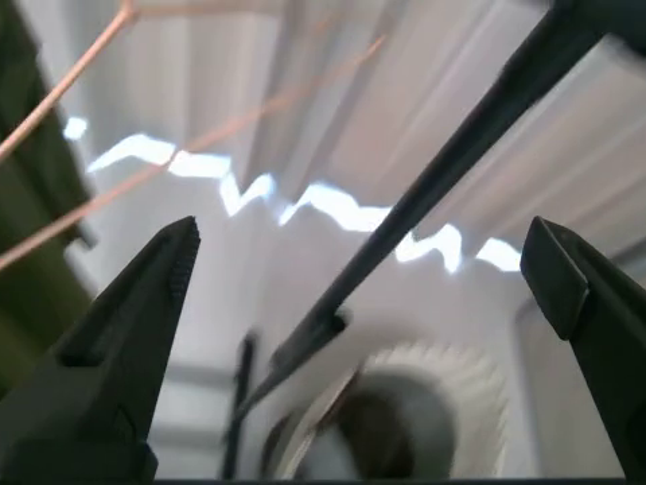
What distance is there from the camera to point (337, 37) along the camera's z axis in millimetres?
920

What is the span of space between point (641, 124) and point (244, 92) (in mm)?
982

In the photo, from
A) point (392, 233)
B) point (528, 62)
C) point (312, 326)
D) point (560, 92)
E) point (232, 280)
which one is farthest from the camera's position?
point (232, 280)

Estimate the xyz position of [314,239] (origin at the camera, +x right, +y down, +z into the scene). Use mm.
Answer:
(-28, -10, 1350)

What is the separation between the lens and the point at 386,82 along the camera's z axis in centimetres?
104.1

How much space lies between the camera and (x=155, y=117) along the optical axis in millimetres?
1260

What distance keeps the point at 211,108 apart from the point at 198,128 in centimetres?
9.6

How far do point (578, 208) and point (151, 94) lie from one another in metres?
1.304

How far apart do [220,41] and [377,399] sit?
0.934 meters

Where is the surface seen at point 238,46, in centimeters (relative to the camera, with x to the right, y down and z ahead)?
(-20.1, -46.7, 103.3)

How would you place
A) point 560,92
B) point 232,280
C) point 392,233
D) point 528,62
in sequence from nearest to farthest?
point 528,62 → point 392,233 → point 560,92 → point 232,280

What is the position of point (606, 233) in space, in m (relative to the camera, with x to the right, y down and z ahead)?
(0.924, -0.028, 1.391)

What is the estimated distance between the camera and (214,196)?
4.329 feet

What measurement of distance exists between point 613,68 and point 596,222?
641 mm

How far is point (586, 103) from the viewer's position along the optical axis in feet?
3.209

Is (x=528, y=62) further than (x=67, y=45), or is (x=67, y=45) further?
(x=67, y=45)

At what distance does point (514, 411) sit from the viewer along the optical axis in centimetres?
131.6

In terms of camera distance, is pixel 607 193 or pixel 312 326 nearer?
pixel 312 326

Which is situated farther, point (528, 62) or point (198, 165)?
point (198, 165)

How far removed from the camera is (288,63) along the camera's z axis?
975 millimetres

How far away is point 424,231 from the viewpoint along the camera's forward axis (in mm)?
1466

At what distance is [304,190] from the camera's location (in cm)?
136.9

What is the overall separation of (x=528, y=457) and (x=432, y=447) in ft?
1.649
